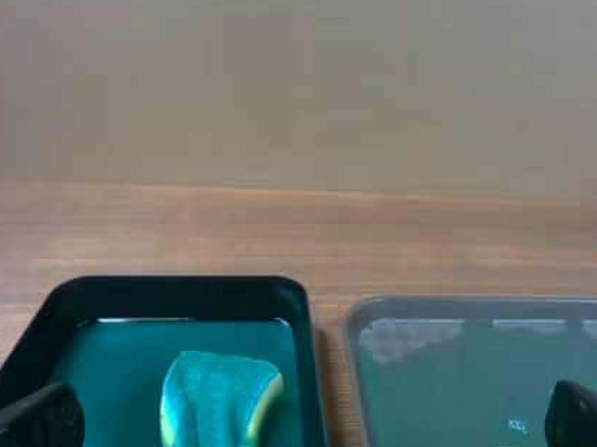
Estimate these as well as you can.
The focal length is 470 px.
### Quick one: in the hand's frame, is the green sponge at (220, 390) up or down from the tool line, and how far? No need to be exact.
13 cm down

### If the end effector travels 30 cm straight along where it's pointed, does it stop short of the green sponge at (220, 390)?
no

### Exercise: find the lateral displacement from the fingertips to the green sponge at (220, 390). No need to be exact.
6 cm to the left

